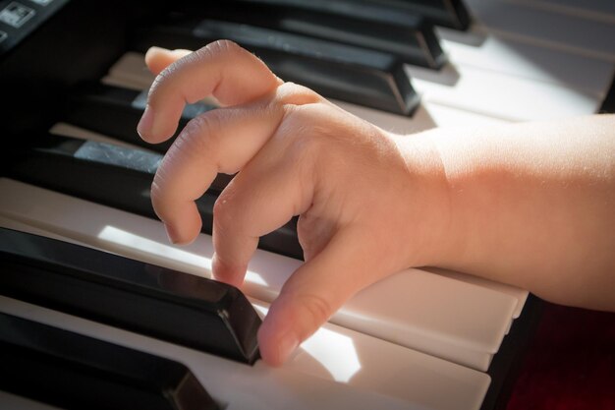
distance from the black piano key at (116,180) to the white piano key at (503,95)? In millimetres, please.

105

